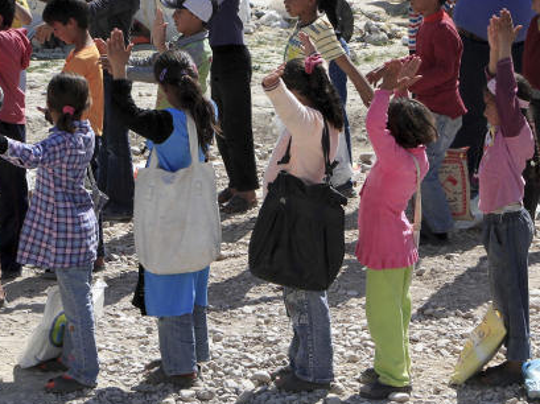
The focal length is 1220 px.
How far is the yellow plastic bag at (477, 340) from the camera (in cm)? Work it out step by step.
Edges: (501, 315), (451, 384)
True span ~ 37.1 cm
Span in pixels = sqrt((501 - 451)**2 + (384 - 315)**2) = 85 px
Distance = focal length * true span / span in pixels = 1220 * 37.1 / 85 = 532.5 cm
